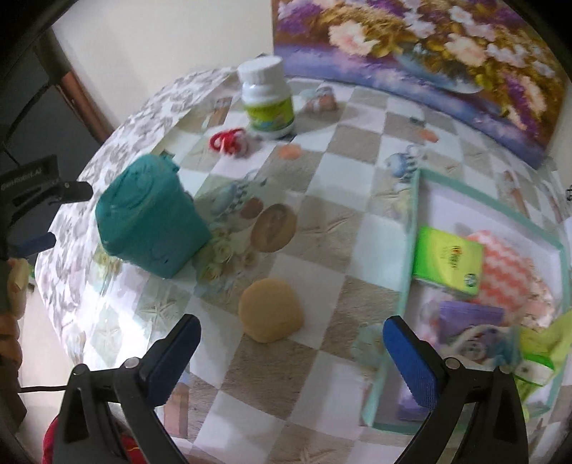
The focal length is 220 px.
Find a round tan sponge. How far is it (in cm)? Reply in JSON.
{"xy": [271, 313], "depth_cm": 16.2}
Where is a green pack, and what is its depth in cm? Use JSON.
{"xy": [447, 263], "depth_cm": 14.0}
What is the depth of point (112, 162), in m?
0.313
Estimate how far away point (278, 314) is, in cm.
16.1
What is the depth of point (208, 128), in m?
0.288
